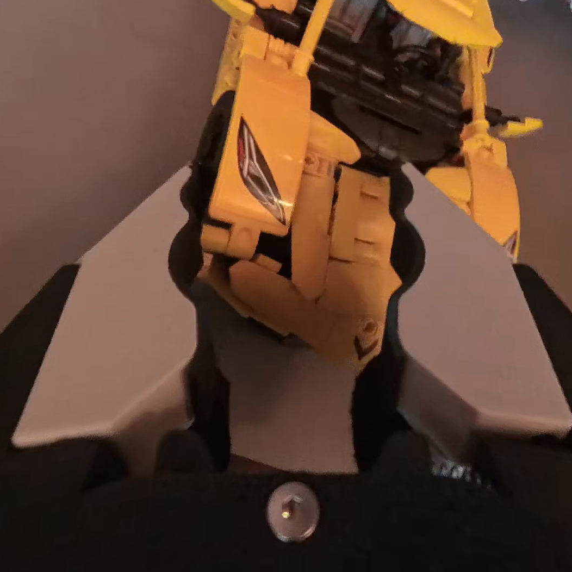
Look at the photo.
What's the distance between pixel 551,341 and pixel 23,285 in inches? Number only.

5.5

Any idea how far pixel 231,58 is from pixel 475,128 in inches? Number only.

3.8

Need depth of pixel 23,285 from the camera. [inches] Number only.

5.4

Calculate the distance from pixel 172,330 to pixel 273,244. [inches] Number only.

2.4

